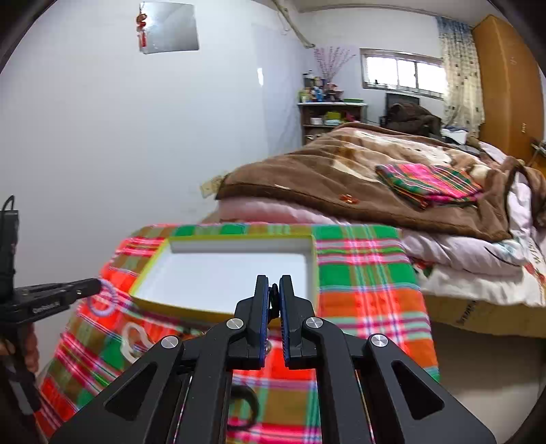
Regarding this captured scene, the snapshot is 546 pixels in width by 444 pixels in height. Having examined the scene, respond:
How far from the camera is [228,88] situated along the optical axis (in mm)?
1196

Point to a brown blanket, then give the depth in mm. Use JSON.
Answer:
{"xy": [358, 171], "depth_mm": 696}

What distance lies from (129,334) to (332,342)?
275 mm

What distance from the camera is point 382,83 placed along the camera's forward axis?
176.7 cm

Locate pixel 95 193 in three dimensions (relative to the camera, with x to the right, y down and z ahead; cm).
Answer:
(-78.6, -16.0, 68.1)

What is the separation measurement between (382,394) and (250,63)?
1.847 metres

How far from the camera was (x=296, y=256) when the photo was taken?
1.124 feet

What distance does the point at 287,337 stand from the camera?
70 mm

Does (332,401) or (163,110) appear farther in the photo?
(163,110)

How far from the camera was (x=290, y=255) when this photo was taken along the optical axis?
0.348 m

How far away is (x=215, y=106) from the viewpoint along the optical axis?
3.788 ft

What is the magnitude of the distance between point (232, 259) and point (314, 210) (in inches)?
9.76

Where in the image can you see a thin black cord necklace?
(273,297)

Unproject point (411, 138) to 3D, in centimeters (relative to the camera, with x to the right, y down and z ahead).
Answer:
(107.0, -69.1, 123.0)

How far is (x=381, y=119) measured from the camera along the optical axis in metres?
1.814

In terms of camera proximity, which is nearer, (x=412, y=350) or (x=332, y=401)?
(x=332, y=401)

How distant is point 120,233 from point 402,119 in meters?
2.492

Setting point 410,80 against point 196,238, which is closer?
point 196,238

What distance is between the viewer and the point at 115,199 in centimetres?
78.6

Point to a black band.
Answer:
[244, 396]
